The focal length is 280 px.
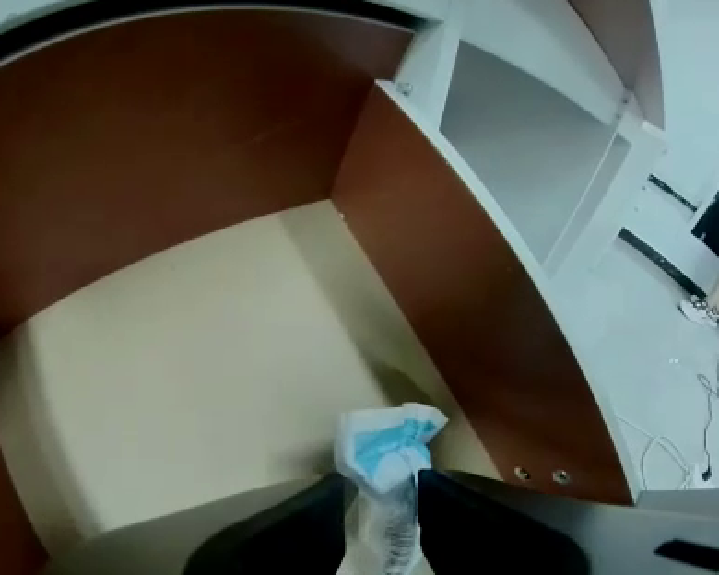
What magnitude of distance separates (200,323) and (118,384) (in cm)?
5.7

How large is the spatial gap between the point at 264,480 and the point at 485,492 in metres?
0.120

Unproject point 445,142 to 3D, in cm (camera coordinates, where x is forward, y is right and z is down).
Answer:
(13.6, 4.2, -7.5)

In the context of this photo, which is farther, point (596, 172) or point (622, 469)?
point (596, 172)

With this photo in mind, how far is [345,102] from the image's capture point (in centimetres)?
15.7

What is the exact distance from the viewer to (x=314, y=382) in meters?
0.157

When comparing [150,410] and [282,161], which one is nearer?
[150,410]

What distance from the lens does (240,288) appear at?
16.8cm

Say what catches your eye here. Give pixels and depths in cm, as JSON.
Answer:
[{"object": "open desk drawer", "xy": [168, 356], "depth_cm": 13.6}]

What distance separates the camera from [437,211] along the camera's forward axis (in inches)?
5.65

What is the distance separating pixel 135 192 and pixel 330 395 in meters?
0.163

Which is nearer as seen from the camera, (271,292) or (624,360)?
(271,292)

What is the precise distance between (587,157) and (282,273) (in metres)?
0.594

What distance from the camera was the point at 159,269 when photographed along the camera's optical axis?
6.13 inches

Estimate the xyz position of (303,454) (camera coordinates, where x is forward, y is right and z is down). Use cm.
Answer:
(13.6, -3.3, 9.2)

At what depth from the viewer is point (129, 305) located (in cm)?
14.0

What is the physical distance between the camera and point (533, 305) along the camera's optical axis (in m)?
0.114

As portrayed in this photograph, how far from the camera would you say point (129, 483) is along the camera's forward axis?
0.324ft
